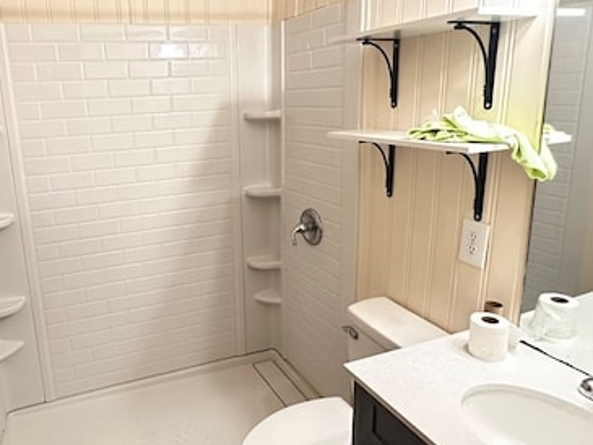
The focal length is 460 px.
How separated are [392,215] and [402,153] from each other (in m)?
0.23

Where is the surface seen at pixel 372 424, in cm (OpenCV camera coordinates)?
(17, 49, 121)

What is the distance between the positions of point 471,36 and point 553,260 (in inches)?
24.8

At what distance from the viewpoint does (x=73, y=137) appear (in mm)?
1987

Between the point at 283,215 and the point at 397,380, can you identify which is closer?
the point at 397,380

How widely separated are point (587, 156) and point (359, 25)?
0.88m

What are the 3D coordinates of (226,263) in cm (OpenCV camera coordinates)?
(-39, 23, 253)

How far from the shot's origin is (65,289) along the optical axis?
7.04ft

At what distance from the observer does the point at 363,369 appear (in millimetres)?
1240

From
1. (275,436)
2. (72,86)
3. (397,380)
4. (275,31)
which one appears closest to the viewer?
(397,380)

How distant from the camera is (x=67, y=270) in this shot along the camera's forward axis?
2.13m

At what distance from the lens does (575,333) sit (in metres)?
1.30

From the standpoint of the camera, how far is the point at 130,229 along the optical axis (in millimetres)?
2230

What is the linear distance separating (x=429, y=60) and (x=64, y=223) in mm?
1684

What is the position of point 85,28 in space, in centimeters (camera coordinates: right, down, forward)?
(-94, -86, 190)

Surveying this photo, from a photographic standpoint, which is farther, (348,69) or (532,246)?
(348,69)

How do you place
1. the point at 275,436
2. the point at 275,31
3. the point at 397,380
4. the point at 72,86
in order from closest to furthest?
the point at 397,380 < the point at 275,436 < the point at 72,86 < the point at 275,31

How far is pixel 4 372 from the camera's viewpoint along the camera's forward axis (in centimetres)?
207

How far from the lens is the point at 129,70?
203 centimetres

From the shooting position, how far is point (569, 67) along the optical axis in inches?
47.1

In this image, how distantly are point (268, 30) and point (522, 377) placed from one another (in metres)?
1.84

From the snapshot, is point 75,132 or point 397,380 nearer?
point 397,380

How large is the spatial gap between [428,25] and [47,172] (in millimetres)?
1654
